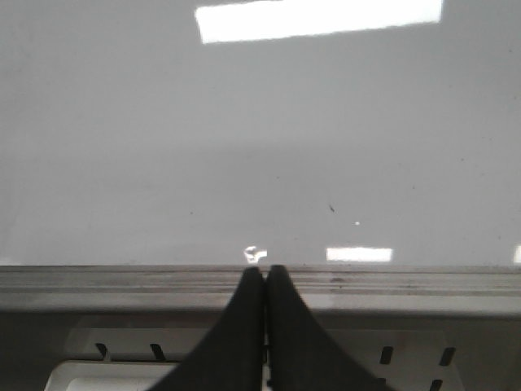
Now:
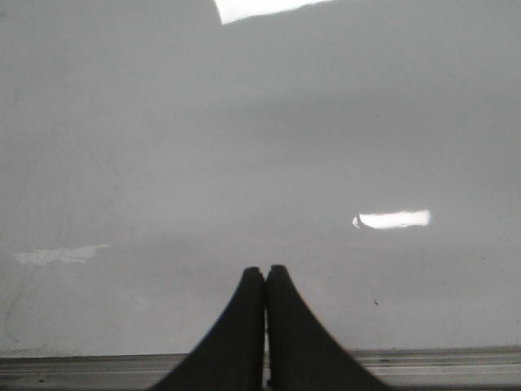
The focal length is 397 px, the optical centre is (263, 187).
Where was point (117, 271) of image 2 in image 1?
[14, 162]
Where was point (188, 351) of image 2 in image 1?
[92, 262]
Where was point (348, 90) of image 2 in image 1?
out of view
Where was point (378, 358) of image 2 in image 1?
[329, 277]
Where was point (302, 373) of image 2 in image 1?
on the gripper
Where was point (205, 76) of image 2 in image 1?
out of view
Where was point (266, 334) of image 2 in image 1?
on the gripper
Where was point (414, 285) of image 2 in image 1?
[379, 196]
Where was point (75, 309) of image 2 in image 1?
out of view
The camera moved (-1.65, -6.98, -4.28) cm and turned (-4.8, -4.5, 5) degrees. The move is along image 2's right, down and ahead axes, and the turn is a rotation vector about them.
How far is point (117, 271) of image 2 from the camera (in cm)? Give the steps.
In image 1: (14, 162)
Lens distortion: small
Corrected for the turn = (14, 162) rotated by (4.8, 4.5, -5) degrees = (51, 150)
Shift in y = 150 - 271 = -121 px
Pixels from centre = 150 - 187 = -37 px
Depth = (focal length * move down - pixels from centre * move ahead) / shift = (397 * (-6.98) - (-37) * (-4.28)) / (-121) = (-2771.06 - 158.36) / (-121) = -2929.42 / (-121) = 24.2 cm
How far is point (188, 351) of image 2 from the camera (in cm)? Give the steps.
In image 1: (92, 262)
Lens distortion: small
Corrected for the turn = (92, 262) rotated by (4.8, 4.5, -5) degrees = (135, 239)
Shift in y = 239 - 351 = -112 px
Pixels from centre = 239 - 187 = 52 px
Depth = (focal length * move down - pixels from centre * move ahead) / shift = (397 * (-6.98) - 52 * (-4.28)) / (-112) = (-2771.06 - (-222.56)) / (-112) = -2548.5 / (-112) = 22.8 cm
